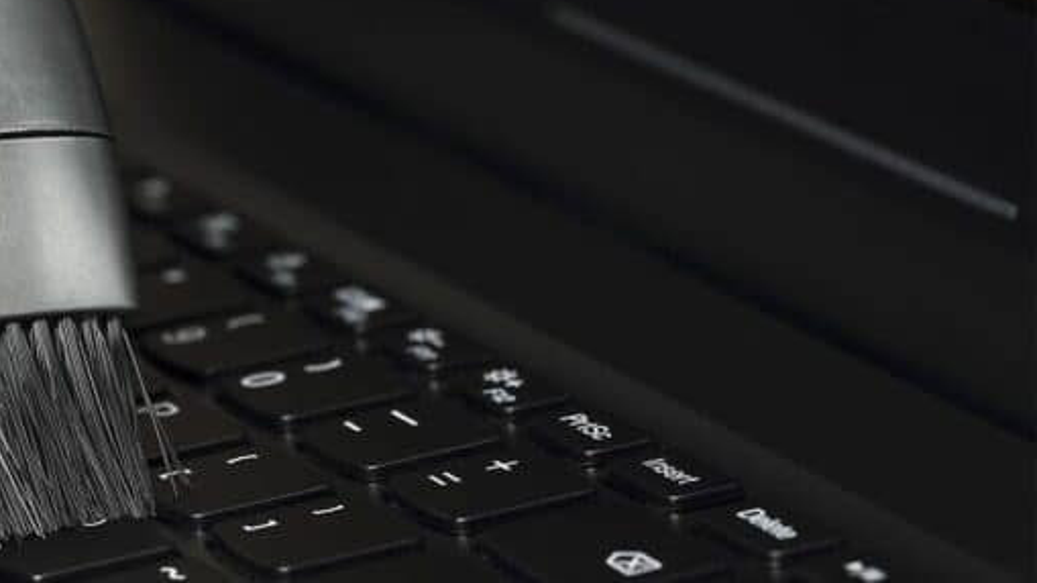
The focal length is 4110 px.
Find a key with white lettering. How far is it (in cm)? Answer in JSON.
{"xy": [314, 388], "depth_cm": 45.0}
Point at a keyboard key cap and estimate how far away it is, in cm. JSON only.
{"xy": [400, 437], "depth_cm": 43.8}
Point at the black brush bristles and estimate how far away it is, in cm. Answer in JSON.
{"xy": [35, 425], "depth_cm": 41.0}
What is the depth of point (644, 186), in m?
0.496
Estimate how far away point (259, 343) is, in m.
0.463
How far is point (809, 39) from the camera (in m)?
0.482
